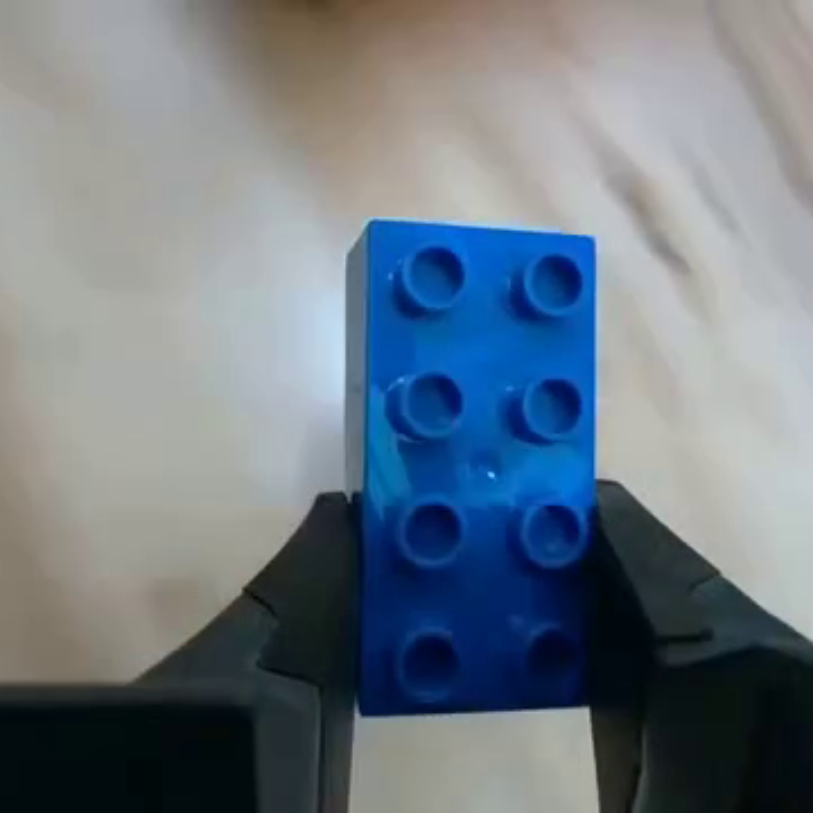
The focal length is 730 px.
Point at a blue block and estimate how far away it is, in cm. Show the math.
Position in the image: (470, 296)
Edges: (471, 229), (471, 710)
Size in pixels = 710 - 229 = 481 px
Real size: about 6.1 cm
Distance from the camera = focal length * real size / size in pixels = 730 * 6.1 / 481 = 9.3 cm
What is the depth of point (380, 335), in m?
0.093
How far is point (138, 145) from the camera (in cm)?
19.3
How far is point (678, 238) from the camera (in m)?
0.194
